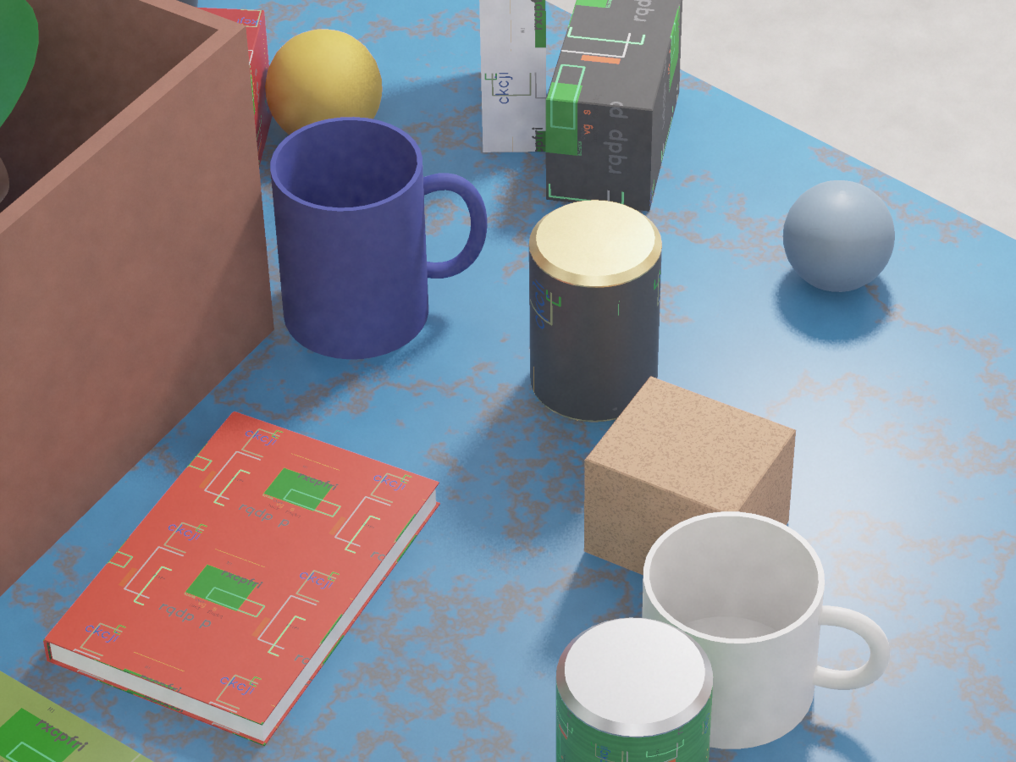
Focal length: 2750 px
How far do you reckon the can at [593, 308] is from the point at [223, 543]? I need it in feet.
0.8 ft
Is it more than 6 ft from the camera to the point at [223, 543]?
no
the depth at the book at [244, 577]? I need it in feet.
4.8 ft
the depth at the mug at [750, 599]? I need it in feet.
4.7 ft
